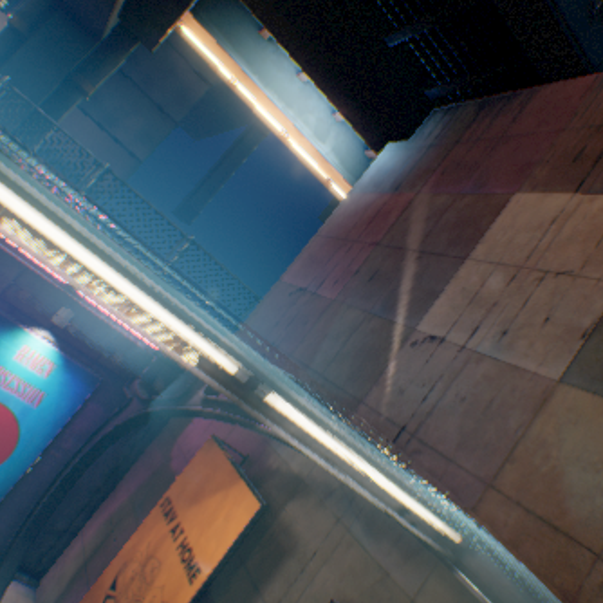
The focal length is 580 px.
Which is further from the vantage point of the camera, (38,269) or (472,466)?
(38,269)

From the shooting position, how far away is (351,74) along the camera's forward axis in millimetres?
14016

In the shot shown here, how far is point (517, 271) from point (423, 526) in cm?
529

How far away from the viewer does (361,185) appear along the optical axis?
15161mm

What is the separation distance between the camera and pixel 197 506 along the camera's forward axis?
918 centimetres

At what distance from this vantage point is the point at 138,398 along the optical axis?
12.3m

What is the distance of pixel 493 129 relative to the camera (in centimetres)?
1191

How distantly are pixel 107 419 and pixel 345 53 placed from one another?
10000mm

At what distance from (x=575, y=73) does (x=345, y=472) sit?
11.9 meters

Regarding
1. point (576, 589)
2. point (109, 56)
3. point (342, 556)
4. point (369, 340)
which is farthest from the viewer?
point (109, 56)

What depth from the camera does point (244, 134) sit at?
200 ft

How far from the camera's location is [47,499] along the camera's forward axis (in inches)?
475

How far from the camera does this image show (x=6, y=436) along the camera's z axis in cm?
1282

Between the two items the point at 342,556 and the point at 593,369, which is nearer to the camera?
the point at 593,369

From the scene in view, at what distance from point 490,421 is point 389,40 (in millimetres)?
10474

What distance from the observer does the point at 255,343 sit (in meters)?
13.6

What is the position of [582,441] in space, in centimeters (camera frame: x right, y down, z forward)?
(303, 150, 608)

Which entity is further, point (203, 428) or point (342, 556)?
point (203, 428)

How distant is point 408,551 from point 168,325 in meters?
4.99

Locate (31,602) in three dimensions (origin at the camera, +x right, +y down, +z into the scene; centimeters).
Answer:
(-581, 651, 1305)

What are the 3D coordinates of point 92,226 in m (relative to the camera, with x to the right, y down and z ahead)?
(-2.24, -0.82, 6.39)

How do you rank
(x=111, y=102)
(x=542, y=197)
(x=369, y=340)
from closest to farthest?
(x=542, y=197) < (x=369, y=340) < (x=111, y=102)

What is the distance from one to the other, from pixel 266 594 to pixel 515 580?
4.94 meters
